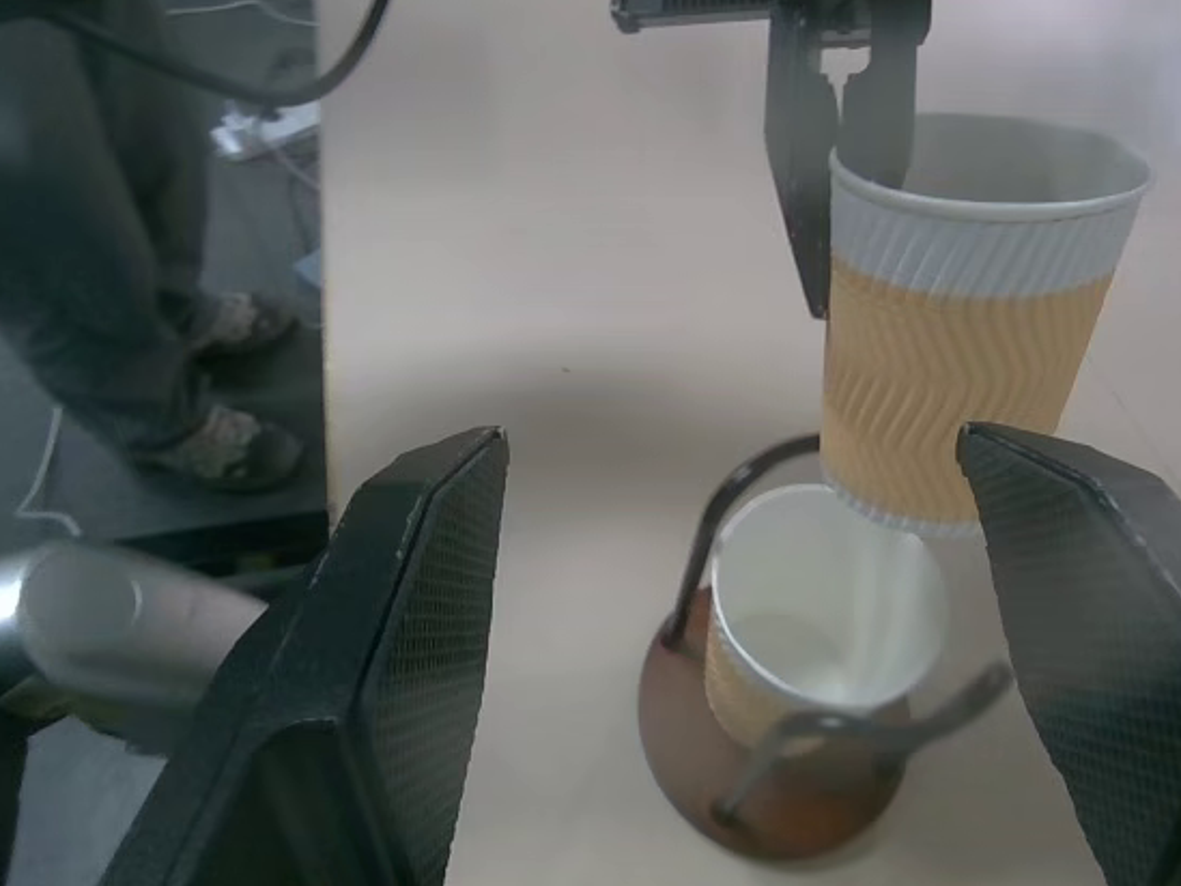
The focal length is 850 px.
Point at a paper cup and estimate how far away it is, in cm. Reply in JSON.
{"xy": [973, 272], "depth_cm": 17.2}
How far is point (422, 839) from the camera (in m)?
0.07
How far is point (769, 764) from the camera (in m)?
0.29
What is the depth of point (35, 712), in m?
0.37
